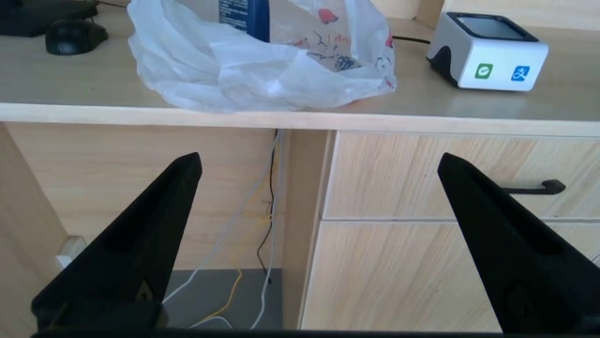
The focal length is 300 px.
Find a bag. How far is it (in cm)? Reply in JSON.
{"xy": [262, 56], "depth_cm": 20.3}
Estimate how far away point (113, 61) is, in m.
0.372
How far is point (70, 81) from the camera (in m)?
0.322
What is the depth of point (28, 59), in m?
0.364
